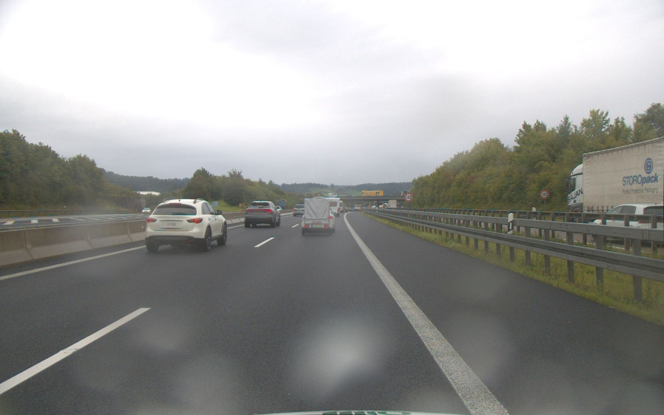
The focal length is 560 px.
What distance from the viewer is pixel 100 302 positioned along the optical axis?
28.5 ft

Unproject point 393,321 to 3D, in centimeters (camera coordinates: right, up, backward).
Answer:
(74, -148, -742)

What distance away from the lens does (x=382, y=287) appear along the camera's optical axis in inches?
408

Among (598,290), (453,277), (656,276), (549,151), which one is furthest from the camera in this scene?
(549,151)

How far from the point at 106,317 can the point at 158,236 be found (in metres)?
9.55

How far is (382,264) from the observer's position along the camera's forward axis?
47.8 ft

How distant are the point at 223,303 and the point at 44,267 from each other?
7.03m

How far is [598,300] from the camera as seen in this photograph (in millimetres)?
9432

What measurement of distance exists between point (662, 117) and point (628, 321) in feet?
266

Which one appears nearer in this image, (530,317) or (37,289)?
(530,317)

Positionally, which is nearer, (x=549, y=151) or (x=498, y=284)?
(x=498, y=284)

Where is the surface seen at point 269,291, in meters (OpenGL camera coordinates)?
(-1.21, -1.47, -9.91)

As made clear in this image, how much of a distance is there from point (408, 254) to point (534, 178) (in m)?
48.7

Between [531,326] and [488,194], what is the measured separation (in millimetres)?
75337

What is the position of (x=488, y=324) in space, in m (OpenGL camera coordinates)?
(1.97, -1.51, -7.30)

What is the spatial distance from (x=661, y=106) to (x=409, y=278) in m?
82.4

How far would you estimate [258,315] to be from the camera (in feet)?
25.7

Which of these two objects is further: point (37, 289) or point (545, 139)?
point (545, 139)

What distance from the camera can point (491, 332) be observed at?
6.93 m

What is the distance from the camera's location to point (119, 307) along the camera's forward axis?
8171 millimetres

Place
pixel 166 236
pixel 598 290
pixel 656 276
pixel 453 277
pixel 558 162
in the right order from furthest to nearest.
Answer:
pixel 558 162
pixel 166 236
pixel 453 277
pixel 598 290
pixel 656 276

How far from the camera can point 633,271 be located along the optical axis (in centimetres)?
902

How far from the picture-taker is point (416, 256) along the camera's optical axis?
55.9ft
